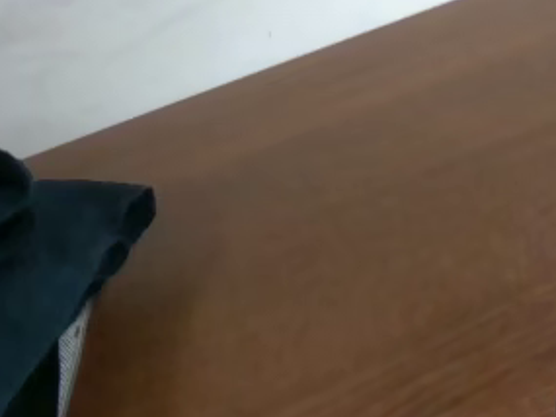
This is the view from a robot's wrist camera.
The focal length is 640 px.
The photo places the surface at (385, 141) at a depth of 469mm.
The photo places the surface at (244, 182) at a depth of 476mm.
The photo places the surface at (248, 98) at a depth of 587mm.
